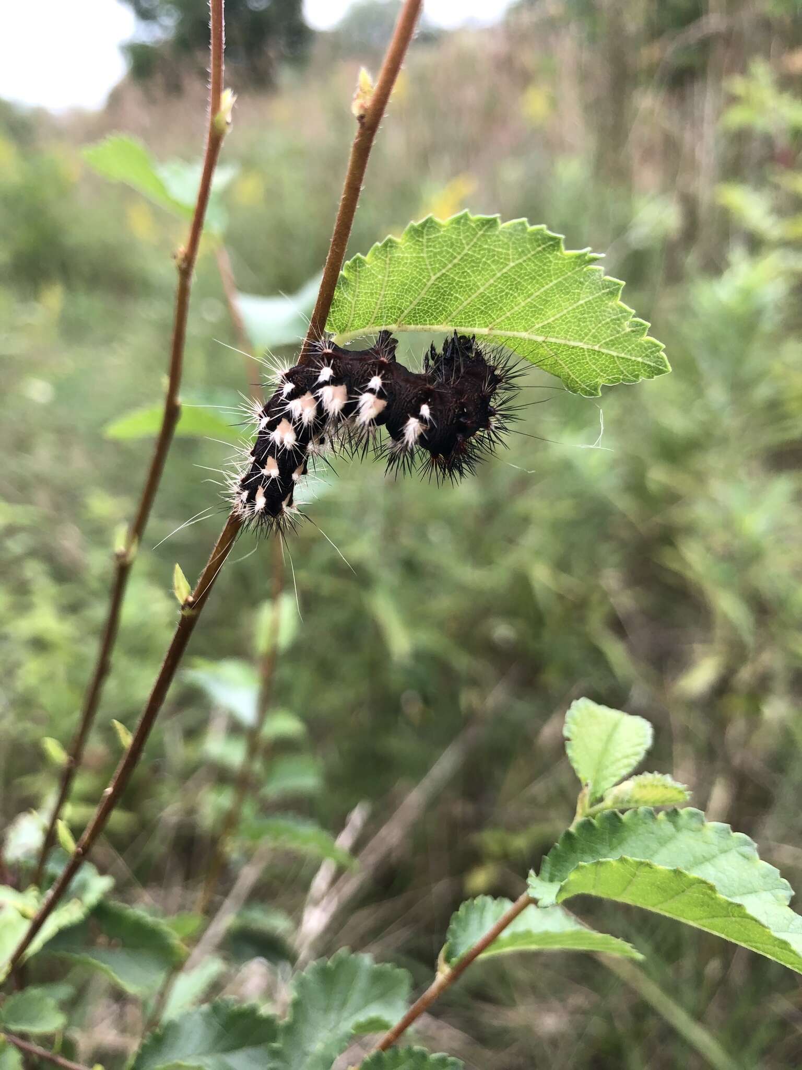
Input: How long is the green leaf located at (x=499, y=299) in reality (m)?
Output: approximately 0.039 m
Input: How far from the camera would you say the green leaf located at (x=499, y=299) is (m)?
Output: approximately 0.099 m
